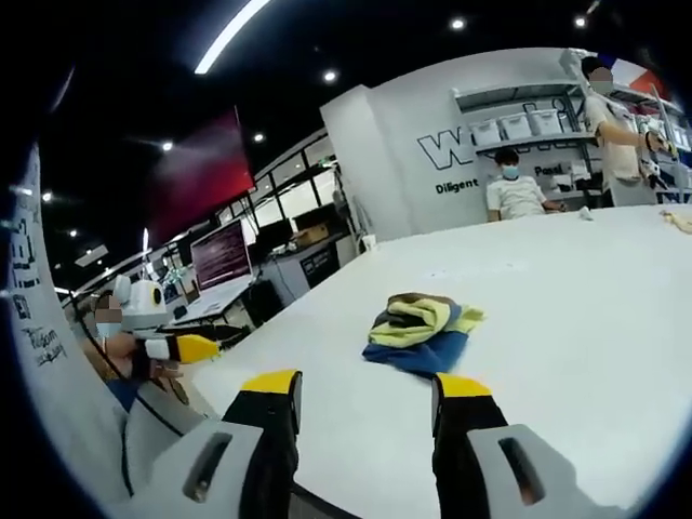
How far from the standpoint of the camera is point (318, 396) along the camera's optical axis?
333mm

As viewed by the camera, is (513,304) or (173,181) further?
(173,181)

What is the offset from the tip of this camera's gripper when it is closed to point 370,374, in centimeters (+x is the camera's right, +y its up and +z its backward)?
(1.2, -11.8, -22.4)

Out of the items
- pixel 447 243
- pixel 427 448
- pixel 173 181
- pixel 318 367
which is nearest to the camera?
pixel 427 448

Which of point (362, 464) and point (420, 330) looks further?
point (420, 330)

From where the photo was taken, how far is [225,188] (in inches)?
26.32

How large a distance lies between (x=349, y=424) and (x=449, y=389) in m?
0.240

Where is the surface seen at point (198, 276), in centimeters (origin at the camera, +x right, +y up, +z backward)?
(-65.8, -2.6, -78.7)

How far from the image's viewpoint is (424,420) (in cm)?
22.7

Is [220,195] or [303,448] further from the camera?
[220,195]

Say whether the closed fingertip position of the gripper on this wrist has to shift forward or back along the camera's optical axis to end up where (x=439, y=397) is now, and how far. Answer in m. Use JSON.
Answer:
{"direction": "back", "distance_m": 0.050}

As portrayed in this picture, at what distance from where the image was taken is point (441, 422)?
0.063 meters

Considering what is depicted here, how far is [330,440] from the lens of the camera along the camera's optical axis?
234mm

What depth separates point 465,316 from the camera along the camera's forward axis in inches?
15.95

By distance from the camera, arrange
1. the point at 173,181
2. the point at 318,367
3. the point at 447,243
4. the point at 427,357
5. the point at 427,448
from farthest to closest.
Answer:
the point at 447,243, the point at 173,181, the point at 318,367, the point at 427,357, the point at 427,448

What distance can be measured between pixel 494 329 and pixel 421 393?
7.09 inches

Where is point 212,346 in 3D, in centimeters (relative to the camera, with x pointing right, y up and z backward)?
(-16.7, -8.8, -21.6)

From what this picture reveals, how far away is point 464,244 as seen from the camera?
93.1 cm

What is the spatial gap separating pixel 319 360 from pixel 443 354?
24.8 centimetres

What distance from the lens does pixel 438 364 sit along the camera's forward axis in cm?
30.8

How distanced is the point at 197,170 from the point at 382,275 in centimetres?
84.4

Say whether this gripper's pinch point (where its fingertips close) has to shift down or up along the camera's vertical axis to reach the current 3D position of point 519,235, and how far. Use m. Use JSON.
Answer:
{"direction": "up", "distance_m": 0.203}

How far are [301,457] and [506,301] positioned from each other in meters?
0.463

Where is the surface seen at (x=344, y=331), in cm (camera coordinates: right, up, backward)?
(-2.9, -14.8, -53.8)

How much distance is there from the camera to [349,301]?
28.54 inches

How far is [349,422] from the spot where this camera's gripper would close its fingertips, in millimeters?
203

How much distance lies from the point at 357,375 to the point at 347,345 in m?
0.113
